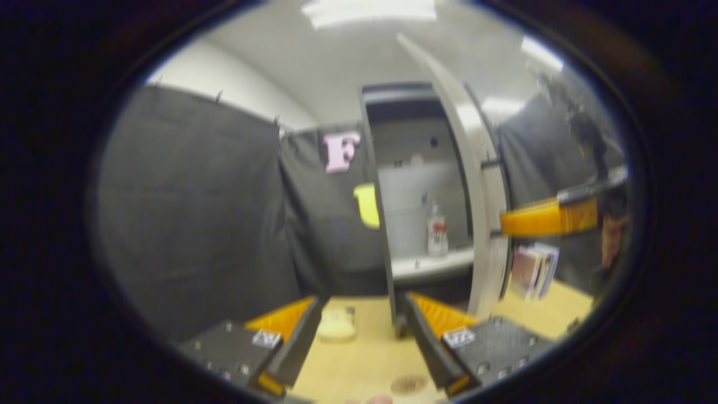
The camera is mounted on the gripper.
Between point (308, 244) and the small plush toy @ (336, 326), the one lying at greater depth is point (308, 244).
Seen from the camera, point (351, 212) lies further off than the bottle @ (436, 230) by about 64 cm.
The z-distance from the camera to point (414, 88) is 48 cm.
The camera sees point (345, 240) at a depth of 116 cm.
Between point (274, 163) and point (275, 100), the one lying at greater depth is point (275, 100).
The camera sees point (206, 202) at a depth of 66 cm.
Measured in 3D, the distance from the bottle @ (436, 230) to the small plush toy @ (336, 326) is 59 cm.
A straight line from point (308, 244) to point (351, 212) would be 39 cm long.
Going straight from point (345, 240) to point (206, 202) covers 89 cm.
